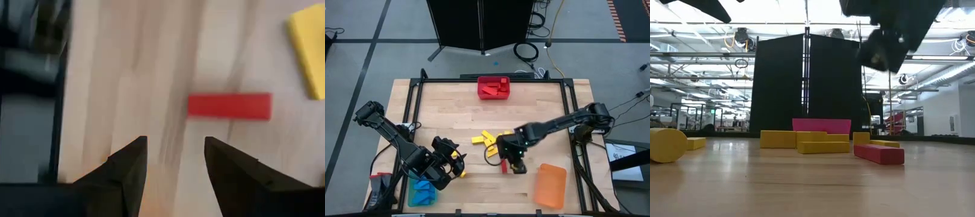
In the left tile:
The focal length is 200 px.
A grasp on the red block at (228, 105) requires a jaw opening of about 2.4 cm.
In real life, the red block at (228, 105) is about 7.5 cm long.
